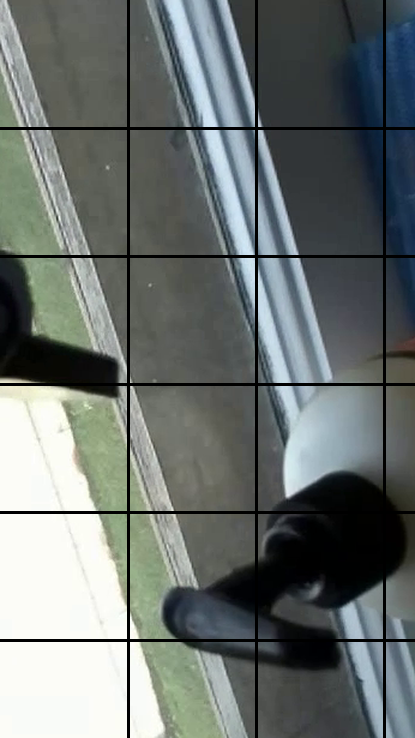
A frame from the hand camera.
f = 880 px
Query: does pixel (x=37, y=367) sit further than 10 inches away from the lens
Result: no
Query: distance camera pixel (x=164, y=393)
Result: 15.4 inches
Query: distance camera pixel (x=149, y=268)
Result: 14.7 inches
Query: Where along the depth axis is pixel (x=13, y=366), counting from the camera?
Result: 4.9 inches
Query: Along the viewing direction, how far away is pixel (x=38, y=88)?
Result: 15.3 inches
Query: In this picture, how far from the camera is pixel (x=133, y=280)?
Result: 15.1 inches
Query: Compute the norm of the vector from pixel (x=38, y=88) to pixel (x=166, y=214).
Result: 3.5 inches
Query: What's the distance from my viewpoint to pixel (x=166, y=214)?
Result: 13.9 inches
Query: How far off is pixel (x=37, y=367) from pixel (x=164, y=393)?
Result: 10.4 inches
